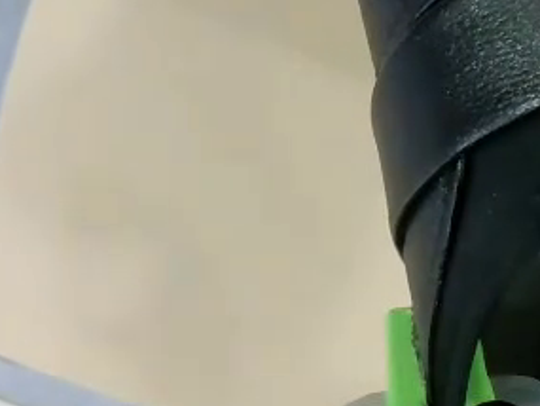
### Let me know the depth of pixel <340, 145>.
roughly 40.4 centimeters

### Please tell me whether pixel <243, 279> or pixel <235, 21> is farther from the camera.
pixel <243, 279>

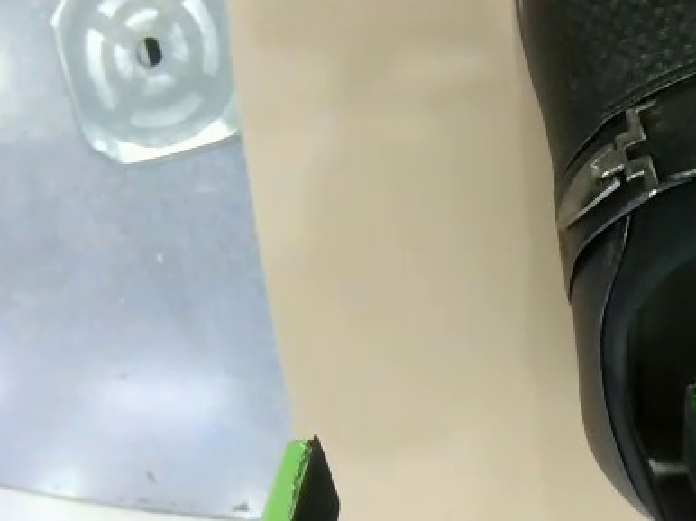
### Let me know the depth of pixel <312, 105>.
roughly 22.7 centimeters

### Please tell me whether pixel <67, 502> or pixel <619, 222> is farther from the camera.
pixel <67, 502>

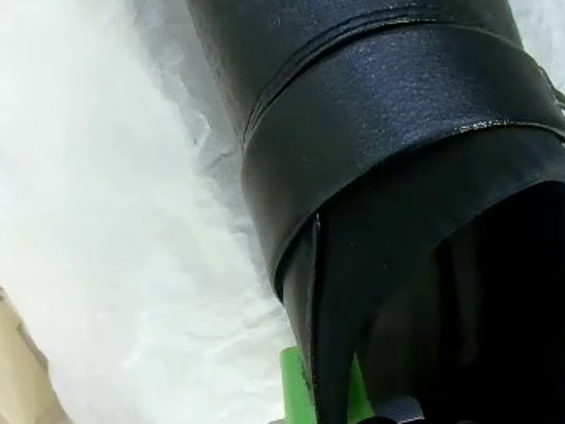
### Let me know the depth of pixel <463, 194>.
roughly 9.1 centimeters

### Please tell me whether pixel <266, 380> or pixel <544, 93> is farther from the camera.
pixel <266, 380>

